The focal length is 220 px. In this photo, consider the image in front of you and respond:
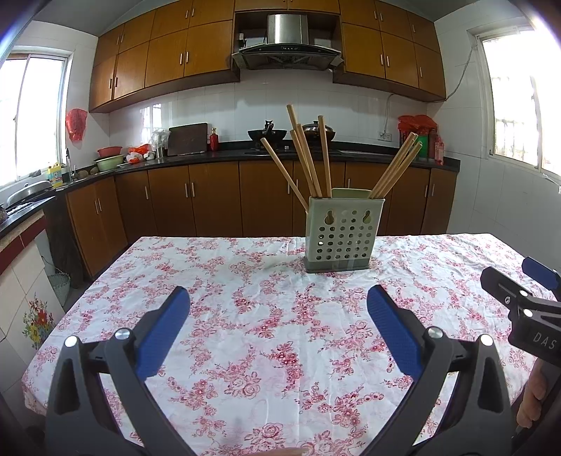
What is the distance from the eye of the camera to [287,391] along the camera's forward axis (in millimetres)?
173

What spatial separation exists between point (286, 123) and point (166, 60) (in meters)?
1.250

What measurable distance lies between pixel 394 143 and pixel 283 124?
1.139 metres

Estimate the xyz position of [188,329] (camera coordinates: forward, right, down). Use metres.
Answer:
(0.246, -0.120, 0.133)

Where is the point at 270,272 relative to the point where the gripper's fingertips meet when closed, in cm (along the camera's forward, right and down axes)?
(24.8, -1.6, 4.3)

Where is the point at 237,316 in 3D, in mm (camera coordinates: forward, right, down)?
(277, -58, 121)

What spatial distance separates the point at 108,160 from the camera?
153.4 cm

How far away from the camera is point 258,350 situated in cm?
22.5

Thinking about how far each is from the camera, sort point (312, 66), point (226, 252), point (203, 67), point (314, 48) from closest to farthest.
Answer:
point (226, 252), point (314, 48), point (203, 67), point (312, 66)

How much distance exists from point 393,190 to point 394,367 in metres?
1.550

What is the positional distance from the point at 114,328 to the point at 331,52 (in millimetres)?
1851

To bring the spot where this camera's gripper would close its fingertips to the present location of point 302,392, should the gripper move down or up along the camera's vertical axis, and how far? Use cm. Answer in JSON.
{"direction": "down", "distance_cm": 13.2}

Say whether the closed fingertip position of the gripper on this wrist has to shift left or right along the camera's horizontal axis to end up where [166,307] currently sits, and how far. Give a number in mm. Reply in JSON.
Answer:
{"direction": "left", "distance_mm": 53}

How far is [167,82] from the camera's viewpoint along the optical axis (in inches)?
50.75

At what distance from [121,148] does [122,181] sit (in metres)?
0.711

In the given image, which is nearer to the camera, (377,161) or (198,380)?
(198,380)

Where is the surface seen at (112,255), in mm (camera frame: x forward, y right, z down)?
(1397, -1396, 220)

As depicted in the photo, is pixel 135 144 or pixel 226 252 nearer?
pixel 226 252

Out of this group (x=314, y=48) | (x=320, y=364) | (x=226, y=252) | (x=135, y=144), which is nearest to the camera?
(x=320, y=364)

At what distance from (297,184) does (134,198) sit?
1316mm

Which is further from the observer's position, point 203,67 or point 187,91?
point 187,91

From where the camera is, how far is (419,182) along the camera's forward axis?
1438 mm

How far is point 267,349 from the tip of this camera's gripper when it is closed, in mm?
146

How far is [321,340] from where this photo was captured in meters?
0.238

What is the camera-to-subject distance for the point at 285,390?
0.574ft

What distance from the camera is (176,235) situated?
1592 mm

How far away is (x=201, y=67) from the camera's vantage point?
1.257 m
